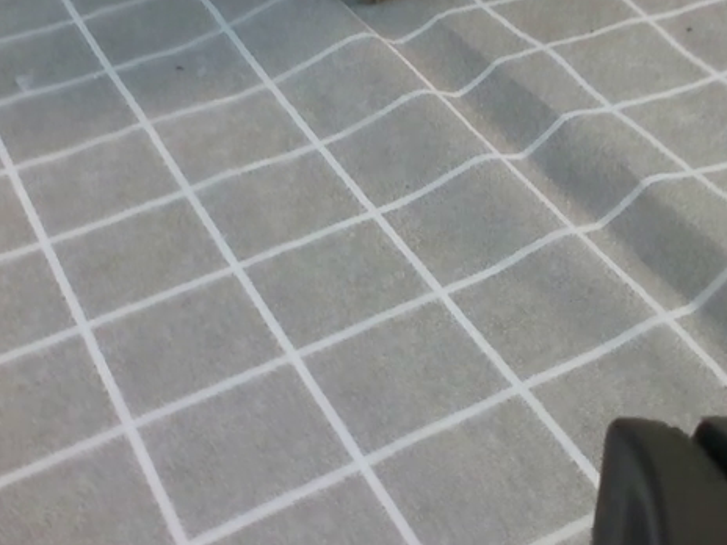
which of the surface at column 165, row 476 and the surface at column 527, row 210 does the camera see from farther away surface at column 527, row 210
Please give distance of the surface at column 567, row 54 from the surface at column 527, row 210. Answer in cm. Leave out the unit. 9
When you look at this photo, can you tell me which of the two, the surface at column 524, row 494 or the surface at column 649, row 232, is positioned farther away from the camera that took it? surface at column 649, row 232
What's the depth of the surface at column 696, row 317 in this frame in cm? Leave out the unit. 26
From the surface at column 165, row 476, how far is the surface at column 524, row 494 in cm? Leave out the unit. 9
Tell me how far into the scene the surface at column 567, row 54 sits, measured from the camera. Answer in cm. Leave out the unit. 35
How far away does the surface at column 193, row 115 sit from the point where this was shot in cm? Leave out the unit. 33
